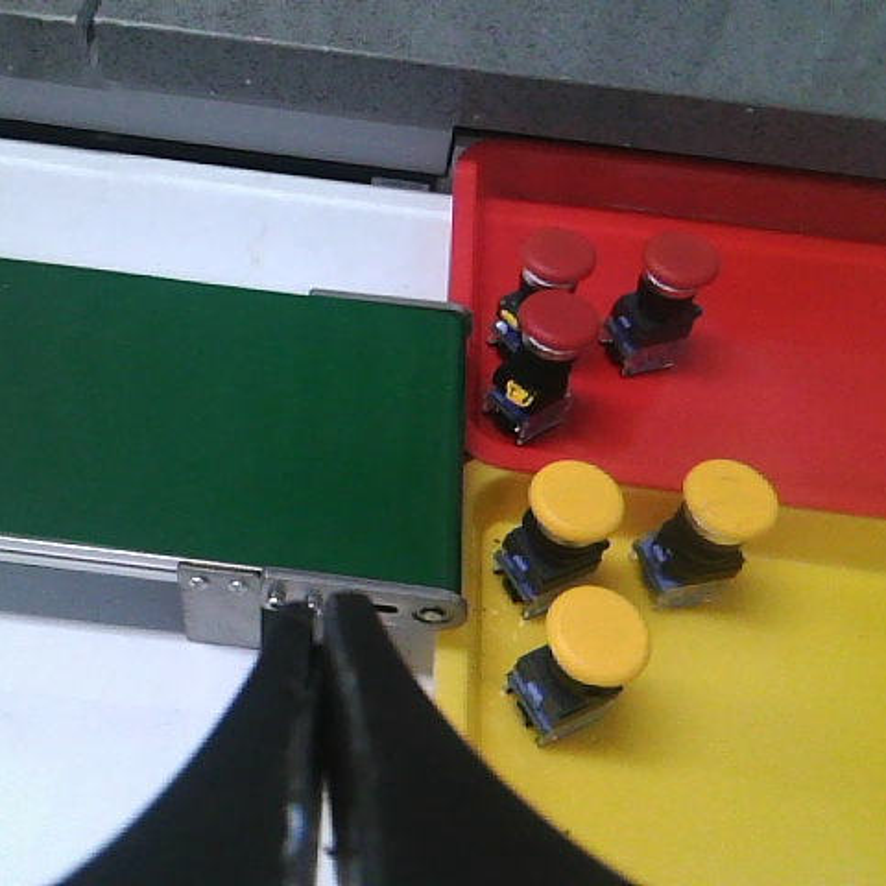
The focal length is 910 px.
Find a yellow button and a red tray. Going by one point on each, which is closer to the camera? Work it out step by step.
Yellow button: pixel (600, 641), depth ≈ 33.2 cm
Red tray: pixel (789, 383), depth ≈ 51.1 cm
Compare the depths: 33.2 < 51.1
Closer to the camera: yellow button
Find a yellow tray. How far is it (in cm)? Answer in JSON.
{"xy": [752, 761], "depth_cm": 38.3}
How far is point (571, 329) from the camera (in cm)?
42.3
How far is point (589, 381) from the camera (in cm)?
50.4
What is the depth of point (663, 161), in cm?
56.0
